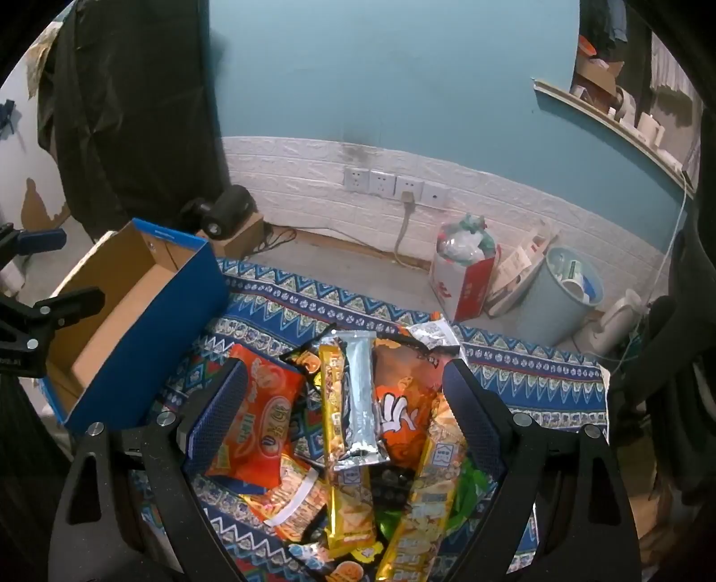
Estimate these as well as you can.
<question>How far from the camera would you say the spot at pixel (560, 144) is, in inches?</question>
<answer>20.0 in</answer>
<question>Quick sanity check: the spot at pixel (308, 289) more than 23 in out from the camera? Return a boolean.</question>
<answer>false</answer>
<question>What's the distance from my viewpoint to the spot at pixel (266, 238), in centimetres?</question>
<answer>109.5 cm</answer>
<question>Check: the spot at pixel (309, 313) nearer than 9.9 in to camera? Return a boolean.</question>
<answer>false</answer>
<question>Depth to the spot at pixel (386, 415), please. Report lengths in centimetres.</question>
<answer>24.0 cm</answer>
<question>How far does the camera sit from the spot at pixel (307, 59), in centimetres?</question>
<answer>58.4 cm</answer>
